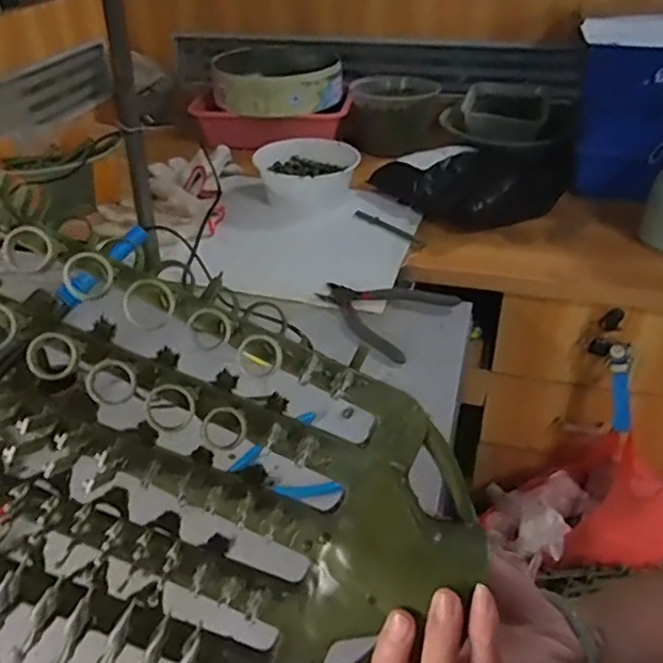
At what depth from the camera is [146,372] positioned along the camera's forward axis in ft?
1.072

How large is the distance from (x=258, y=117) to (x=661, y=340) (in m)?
0.776

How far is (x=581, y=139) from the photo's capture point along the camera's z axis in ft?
3.381

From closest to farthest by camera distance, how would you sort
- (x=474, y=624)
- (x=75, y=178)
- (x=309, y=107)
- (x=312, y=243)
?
(x=474, y=624), (x=312, y=243), (x=75, y=178), (x=309, y=107)

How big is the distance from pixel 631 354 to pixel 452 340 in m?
0.284

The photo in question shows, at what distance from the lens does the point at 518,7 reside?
1190 millimetres

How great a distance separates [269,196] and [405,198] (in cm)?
22.1

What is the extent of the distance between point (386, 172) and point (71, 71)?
69.3 centimetres

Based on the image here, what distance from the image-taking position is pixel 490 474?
3.478 ft

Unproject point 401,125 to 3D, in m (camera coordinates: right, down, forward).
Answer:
(0.129, -0.381, 1.178)

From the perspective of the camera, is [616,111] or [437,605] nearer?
[437,605]

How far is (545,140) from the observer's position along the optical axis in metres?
1.034

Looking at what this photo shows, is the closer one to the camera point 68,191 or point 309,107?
point 68,191

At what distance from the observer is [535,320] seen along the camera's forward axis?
34.89 inches

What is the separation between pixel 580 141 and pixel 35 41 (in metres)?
0.969

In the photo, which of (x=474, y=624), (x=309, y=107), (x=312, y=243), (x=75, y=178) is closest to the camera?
(x=474, y=624)

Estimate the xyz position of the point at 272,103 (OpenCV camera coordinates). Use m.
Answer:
(-0.108, -0.417, 1.166)

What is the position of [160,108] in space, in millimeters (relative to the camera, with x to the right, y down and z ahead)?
(-387, -505, 1441)

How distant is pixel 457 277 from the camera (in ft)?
2.869

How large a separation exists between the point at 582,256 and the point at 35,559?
770mm

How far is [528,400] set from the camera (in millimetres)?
967

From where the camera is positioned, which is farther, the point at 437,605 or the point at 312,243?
the point at 312,243

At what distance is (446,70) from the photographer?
126.9 cm
